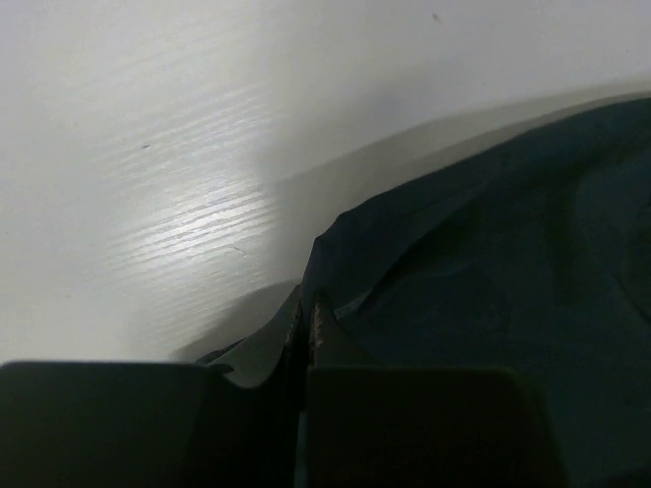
Point <305, 248> — depth?
~7.0 inches
Tell me the distance between the camera and point <275, 26>.
~6.1 inches
depth of point <117, 328>
~7.3 inches
